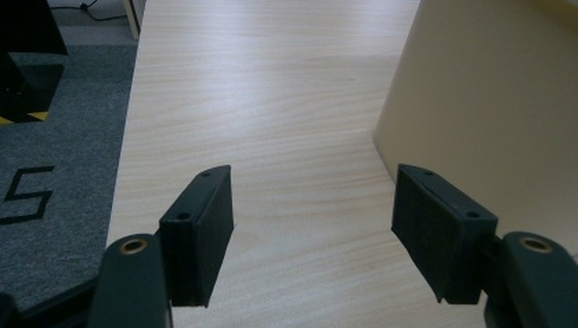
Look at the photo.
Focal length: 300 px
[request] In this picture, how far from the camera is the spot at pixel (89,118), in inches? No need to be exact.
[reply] Looks like 43 inches.
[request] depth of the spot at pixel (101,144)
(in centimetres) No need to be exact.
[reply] I'd estimate 102 centimetres.
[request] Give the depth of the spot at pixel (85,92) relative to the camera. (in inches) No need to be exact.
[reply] It's 47 inches away.
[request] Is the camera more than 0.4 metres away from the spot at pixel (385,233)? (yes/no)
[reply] no
